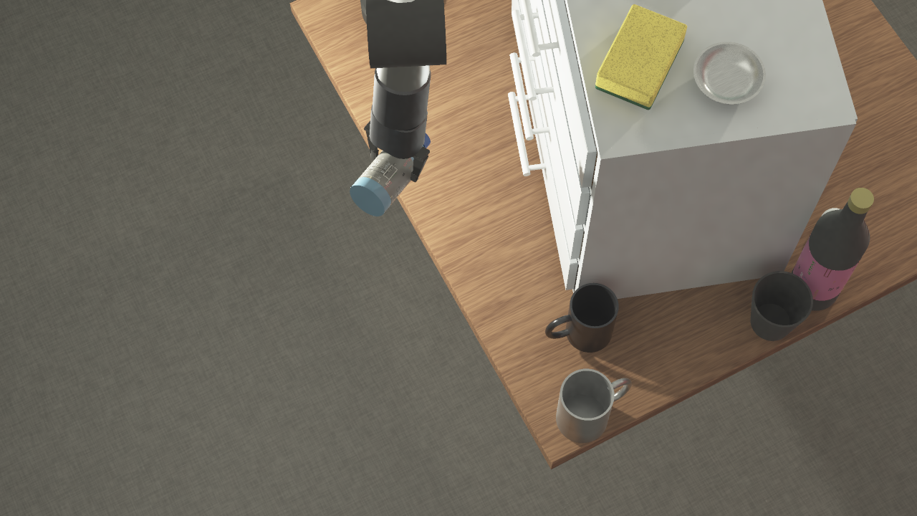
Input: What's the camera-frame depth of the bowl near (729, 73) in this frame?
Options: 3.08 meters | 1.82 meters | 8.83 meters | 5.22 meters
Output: 1.82 meters
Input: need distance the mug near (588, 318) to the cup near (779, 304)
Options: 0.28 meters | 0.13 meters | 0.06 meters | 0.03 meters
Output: 0.28 meters
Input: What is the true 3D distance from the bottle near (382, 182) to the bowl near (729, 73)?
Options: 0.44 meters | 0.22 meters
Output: 0.44 meters
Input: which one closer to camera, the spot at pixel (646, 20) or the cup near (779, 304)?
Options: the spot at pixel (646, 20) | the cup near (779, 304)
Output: the spot at pixel (646, 20)
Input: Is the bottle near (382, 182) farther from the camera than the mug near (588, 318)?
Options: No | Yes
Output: No
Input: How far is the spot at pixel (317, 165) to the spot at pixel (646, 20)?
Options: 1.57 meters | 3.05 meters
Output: 1.57 meters
